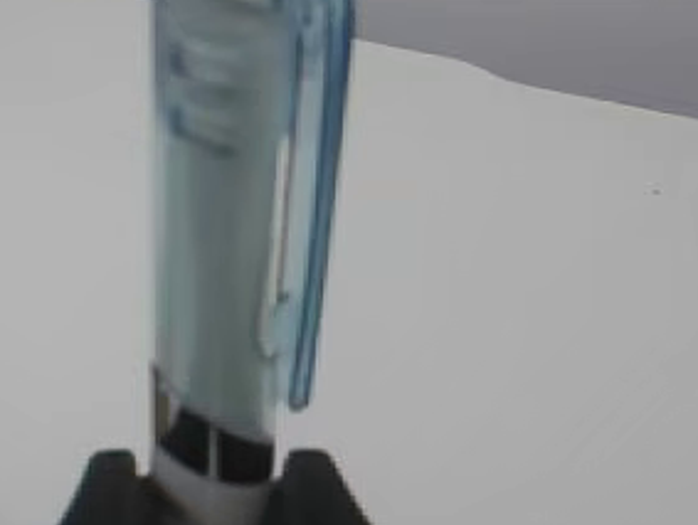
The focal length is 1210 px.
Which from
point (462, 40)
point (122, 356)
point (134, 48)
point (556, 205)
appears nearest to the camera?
point (122, 356)

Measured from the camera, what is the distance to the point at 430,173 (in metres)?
0.719

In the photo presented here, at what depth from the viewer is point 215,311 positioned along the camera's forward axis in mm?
98

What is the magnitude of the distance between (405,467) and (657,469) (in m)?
0.097

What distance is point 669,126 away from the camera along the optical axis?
2.667ft

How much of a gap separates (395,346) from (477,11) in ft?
1.490

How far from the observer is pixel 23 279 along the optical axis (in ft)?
1.872

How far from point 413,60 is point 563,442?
1.489 ft

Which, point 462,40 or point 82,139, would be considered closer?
point 82,139

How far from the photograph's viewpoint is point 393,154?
29.15 inches

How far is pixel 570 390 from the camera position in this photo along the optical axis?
531 millimetres

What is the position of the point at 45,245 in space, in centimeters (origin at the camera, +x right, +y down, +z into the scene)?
(-15.4, -0.9, 60.5)

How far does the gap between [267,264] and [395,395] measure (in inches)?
16.64

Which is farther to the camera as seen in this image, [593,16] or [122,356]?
[593,16]

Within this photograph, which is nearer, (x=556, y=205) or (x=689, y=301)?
(x=689, y=301)

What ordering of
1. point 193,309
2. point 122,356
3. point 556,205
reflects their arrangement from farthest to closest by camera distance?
point 556,205 → point 122,356 → point 193,309

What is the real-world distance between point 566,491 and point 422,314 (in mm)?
131

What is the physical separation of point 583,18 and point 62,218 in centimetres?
45.1

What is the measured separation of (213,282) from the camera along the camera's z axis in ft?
0.319

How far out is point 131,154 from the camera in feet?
2.332

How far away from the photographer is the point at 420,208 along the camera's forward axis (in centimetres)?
67.8

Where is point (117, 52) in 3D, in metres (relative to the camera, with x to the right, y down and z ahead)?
(-0.169, -0.153, 0.867)

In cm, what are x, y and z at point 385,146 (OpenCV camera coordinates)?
(2.3, -7.2, 75.1)
